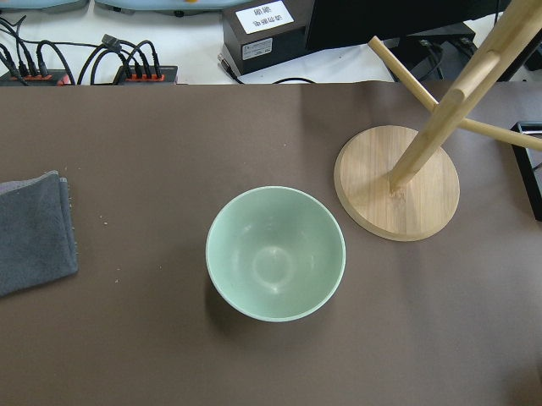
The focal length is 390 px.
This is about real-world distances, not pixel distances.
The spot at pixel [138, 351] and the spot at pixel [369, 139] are 14 inches apart.
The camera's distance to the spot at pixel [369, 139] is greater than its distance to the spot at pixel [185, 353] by 4 inches.
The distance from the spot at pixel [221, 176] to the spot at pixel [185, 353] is 8 inches.
